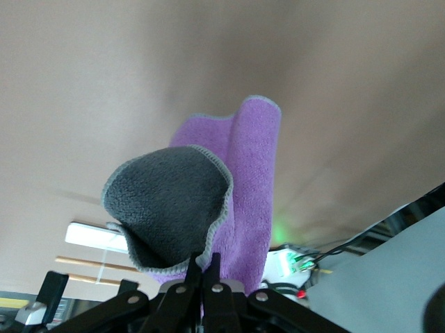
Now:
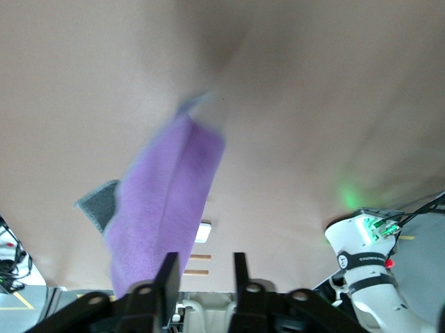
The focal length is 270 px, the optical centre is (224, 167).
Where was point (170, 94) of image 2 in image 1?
[137, 123]
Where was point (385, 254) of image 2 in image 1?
[299, 286]
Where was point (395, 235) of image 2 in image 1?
[309, 270]
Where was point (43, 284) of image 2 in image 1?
out of view
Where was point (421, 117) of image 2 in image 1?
[338, 179]
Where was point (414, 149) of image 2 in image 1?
[332, 202]
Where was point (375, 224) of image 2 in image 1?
[295, 258]
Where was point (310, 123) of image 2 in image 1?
hidden
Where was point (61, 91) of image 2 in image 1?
[33, 100]
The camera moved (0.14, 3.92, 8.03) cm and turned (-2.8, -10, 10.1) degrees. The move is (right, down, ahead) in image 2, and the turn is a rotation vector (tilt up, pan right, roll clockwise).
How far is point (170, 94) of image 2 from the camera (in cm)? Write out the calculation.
Same point in image 1: (137, 123)
Lens distortion: small
Without the rotation = (137, 123) rotated by (2.8, 10, -10.1) degrees = (179, 123)
Parallax in y = 123 - 94 = 29 px
Pixels from centre = 123 - 167 = -44 px
Depth = (focal length × move down - pixels from centre × move ahead) / parallax = (270 × 3.92 - (-44) × 8.03) / 29 = (1058.4 - (-353.32)) / 29 = 1411.72 / 29 = 48.7 cm
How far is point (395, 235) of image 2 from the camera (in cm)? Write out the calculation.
Same point in image 1: (309, 270)
Lens distortion: small
Without the rotation = (309, 270) rotated by (2.8, 10, -10.1) degrees = (380, 241)
Parallax in x = 380 - 395 = -15 px
Pixels from centre = 380 - 224 = 156 px
Depth = (focal length × move right - pixels from centre × move ahead) / parallax = (270 × 0.14 - 156 × 8.03) / (-15) = (37.8 - 1252.68) / (-15) = -1214.88 / (-15) = 81.0 cm
